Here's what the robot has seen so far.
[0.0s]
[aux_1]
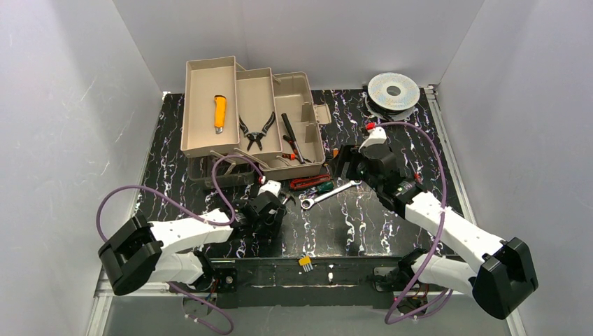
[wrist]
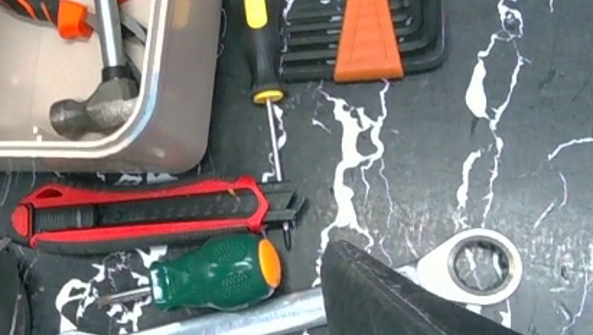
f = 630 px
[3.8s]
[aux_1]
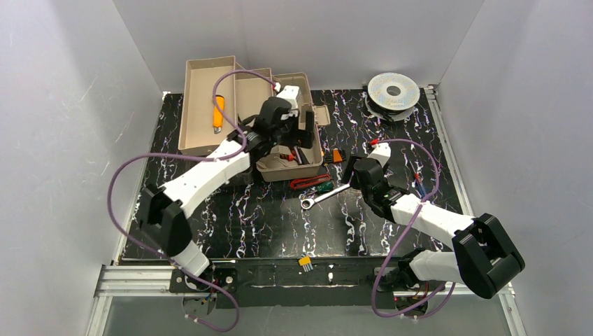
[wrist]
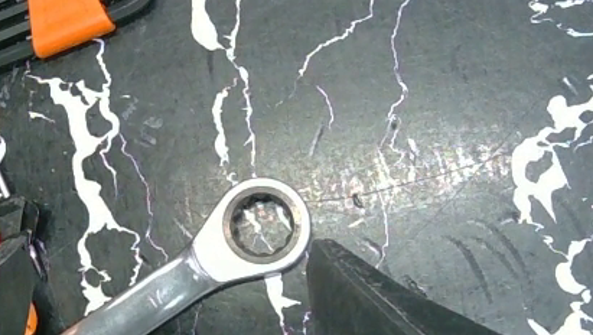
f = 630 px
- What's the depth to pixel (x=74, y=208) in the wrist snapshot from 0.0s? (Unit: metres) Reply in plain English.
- Around 0.310 m.
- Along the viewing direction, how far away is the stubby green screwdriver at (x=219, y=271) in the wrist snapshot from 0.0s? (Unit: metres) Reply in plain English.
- About 0.279 m.
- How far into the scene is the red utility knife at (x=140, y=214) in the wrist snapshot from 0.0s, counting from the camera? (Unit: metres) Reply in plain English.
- Depth: 0.310 m.
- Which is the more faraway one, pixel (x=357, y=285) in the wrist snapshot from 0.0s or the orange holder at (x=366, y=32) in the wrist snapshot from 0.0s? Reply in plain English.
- The orange holder at (x=366, y=32) in the wrist snapshot from 0.0s is the farther one.
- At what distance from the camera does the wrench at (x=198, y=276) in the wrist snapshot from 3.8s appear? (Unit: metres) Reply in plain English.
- Depth: 0.211 m.
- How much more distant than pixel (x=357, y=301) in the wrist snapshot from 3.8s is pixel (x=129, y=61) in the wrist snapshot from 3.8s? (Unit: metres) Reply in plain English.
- Around 0.120 m deeper.
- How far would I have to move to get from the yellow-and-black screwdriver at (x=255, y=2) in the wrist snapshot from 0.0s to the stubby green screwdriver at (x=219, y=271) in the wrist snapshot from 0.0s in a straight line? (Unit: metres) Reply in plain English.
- Around 0.133 m.
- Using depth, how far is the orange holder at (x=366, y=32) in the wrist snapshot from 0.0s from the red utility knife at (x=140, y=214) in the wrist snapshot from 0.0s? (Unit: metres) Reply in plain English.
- I get 0.142 m.
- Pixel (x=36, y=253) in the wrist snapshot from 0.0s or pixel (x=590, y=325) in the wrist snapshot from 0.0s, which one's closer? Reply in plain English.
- Pixel (x=590, y=325) in the wrist snapshot from 0.0s, I think.
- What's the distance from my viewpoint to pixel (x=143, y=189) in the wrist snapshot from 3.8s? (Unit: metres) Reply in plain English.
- I'd estimate 0.223 m.
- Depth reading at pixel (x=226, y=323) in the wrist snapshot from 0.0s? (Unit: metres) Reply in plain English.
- 0.297 m or so.
